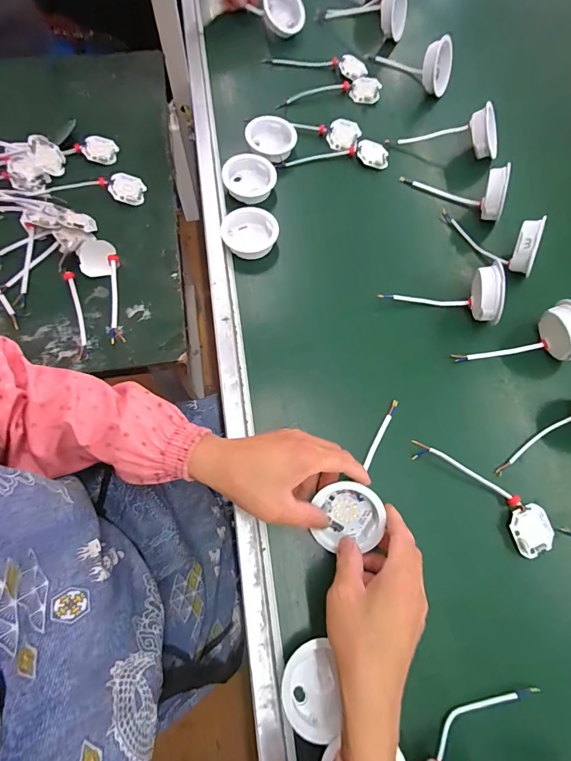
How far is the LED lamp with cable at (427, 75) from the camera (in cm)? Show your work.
Endpoints: (373, 60), (453, 60)
Physical size: about 12.9 cm
Apparent size = 453 - 373 = 80 px
Focal length: about 380 px
Distance from the camera = focal length * physical size / apparent size = 380 * 12.9 / 80 = 61.3 cm
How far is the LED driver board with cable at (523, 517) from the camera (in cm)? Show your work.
Endpoints: (413, 440), (541, 554)
Physical size: about 18.4 cm
Apparent size = sqrt((541 - 413)^2 + (554 - 440)^2) = 171 px
Distance from the camera = focal length * physical size / apparent size = 380 * 18.4 / 171 = 40.9 cm
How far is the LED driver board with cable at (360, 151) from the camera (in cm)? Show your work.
Endpoints: (282, 164), (387, 166)
Physical size: about 15.8 cm
Apparent size = sqrt((387 - 282)^2 + (166 - 164)^2) = 105 px
Distance from the camera = focal length * physical size / apparent size = 380 * 15.8 / 105 = 57.2 cm
